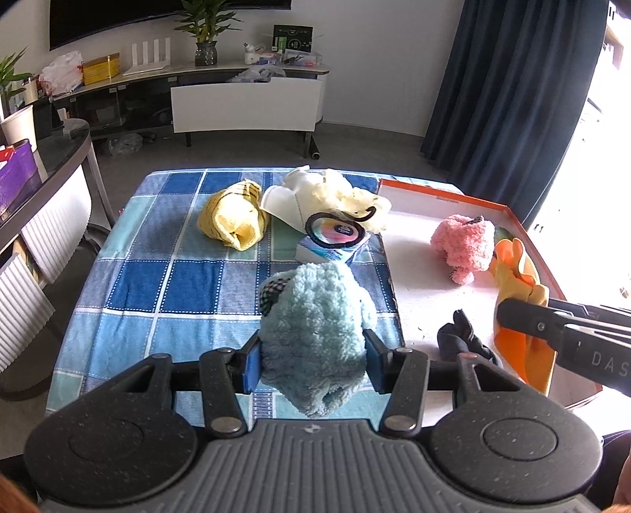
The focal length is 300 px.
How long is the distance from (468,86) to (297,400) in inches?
61.62

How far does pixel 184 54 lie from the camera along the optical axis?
43.02 inches

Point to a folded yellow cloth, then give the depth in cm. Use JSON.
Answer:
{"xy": [235, 221], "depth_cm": 29.6}

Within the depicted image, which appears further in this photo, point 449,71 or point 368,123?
point 368,123

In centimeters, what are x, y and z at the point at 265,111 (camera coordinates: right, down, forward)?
(-19.6, -63.2, 105.2)

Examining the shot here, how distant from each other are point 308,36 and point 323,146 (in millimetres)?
611

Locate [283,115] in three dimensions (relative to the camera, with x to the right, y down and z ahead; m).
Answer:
(-0.124, -0.623, 1.080)

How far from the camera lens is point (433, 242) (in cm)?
32.7

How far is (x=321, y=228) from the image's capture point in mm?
324

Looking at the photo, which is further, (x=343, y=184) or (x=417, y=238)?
(x=417, y=238)

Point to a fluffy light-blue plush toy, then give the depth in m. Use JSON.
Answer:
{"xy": [316, 328], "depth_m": 0.118}

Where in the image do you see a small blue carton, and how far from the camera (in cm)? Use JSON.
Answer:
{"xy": [335, 253], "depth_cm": 30.0}

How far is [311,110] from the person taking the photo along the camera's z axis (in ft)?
3.535

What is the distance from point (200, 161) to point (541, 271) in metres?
1.349

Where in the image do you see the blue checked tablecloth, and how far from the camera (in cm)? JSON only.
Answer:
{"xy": [158, 276], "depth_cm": 28.3}

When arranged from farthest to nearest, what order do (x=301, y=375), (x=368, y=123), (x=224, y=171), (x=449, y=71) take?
(x=368, y=123) > (x=449, y=71) > (x=224, y=171) > (x=301, y=375)

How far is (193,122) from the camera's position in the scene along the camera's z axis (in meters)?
1.030

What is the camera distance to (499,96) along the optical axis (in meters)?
0.897

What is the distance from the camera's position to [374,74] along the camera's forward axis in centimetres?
135.4

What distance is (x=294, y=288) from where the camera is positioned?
4.93 inches

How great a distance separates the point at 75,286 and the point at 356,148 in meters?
1.447

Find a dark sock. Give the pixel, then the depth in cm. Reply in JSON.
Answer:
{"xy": [463, 339], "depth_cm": 23.1}
